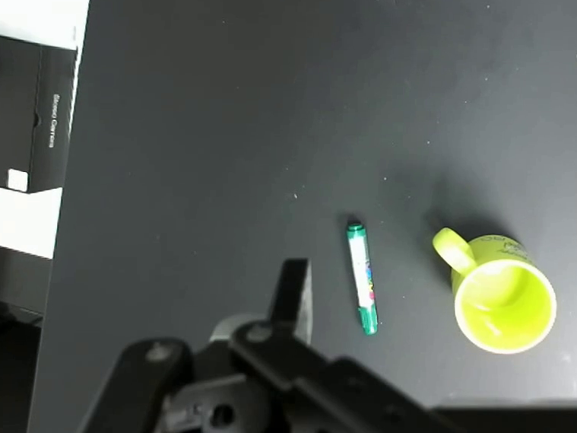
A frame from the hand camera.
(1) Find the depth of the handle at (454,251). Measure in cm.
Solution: approximately 47.6 centimetres
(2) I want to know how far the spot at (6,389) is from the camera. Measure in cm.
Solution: approximately 108.0 centimetres
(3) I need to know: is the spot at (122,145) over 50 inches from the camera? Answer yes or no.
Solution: no
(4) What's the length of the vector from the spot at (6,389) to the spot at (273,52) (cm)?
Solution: approximately 86.0 centimetres
